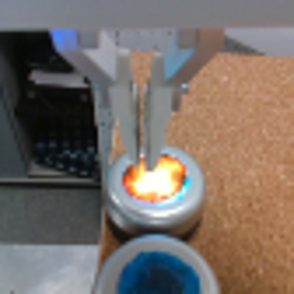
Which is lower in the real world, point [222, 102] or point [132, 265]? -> point [222, 102]
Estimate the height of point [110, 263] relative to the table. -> 3.7 cm
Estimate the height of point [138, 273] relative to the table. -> 4.4 cm
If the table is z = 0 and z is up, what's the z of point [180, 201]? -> 3.7 cm
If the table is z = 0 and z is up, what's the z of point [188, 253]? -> 3.5 cm
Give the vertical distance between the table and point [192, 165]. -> 3.6 cm
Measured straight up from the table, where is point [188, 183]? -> 3.7 cm
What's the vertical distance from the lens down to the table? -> 22.6 cm
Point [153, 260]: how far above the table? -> 4.3 cm
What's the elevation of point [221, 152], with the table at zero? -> 0.0 cm
